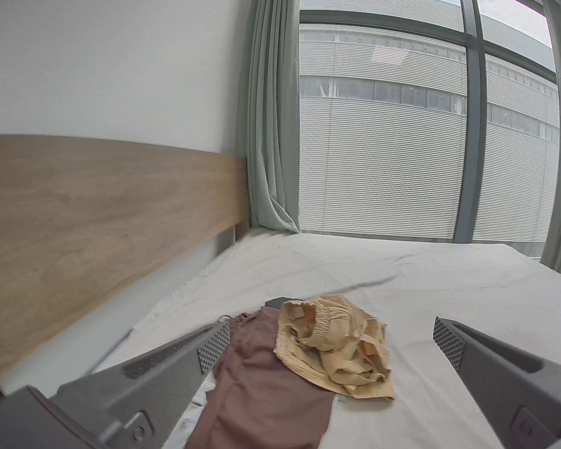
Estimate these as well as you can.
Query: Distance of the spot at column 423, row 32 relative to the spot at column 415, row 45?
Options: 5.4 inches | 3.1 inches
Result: 5.4 inches
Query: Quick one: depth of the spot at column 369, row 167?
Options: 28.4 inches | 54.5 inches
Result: 54.5 inches
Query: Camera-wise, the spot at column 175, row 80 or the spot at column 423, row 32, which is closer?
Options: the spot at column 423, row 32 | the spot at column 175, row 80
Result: the spot at column 175, row 80
